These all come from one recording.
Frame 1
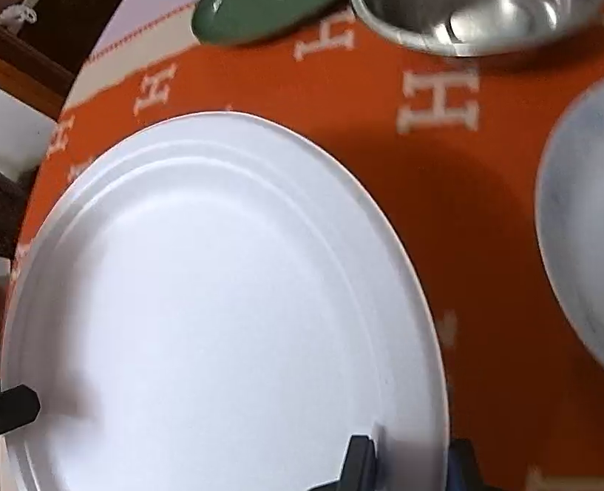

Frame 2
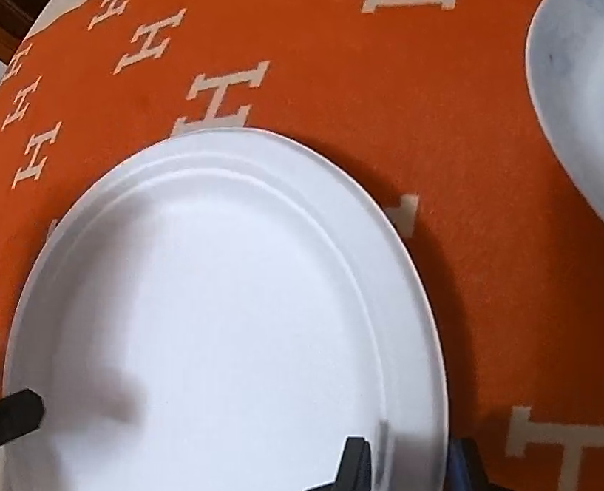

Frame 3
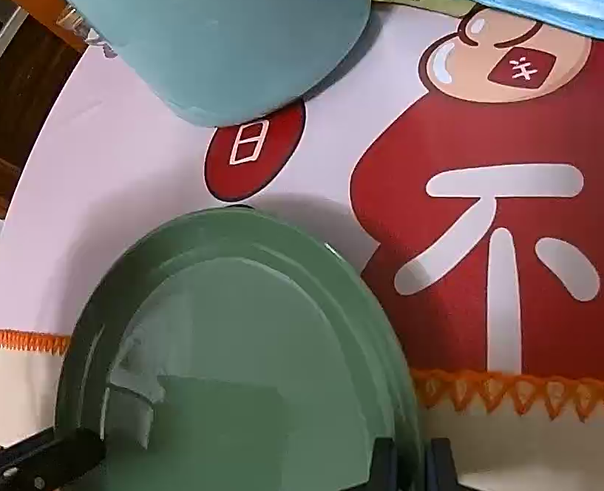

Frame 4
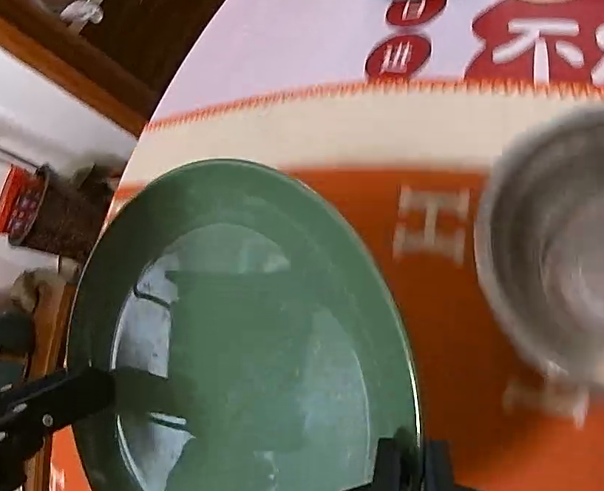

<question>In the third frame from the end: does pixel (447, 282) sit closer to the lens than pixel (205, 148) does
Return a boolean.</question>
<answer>True</answer>
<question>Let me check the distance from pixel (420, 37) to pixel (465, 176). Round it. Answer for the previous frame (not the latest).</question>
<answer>8 centimetres.</answer>
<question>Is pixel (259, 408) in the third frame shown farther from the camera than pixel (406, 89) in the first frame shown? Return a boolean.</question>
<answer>False</answer>
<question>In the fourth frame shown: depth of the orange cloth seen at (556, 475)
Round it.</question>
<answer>18 centimetres.</answer>
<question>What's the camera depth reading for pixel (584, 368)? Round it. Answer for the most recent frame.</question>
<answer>16 centimetres.</answer>
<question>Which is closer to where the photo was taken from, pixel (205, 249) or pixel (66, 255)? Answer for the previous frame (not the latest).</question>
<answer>Pixel (205, 249).</answer>
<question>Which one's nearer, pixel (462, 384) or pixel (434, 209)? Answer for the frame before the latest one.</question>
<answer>Pixel (462, 384).</answer>
